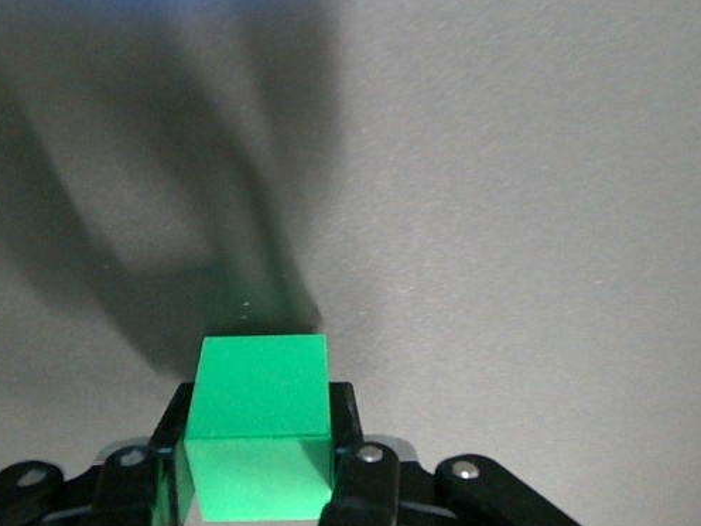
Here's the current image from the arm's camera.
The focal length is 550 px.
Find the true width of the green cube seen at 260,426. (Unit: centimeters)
3.4 cm

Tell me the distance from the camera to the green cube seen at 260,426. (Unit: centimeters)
12.9 cm

